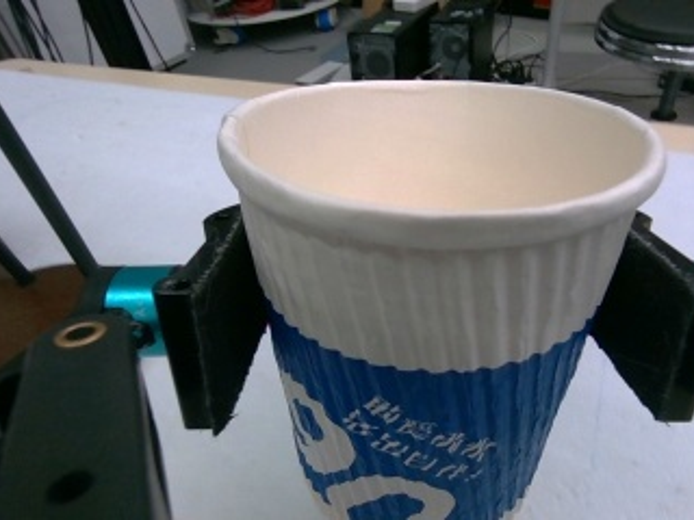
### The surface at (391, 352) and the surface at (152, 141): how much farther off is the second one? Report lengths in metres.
0.296

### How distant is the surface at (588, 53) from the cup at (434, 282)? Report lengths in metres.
2.355

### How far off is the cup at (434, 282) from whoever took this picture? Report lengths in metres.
0.059

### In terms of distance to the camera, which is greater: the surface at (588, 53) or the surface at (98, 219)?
surface at (588, 53)

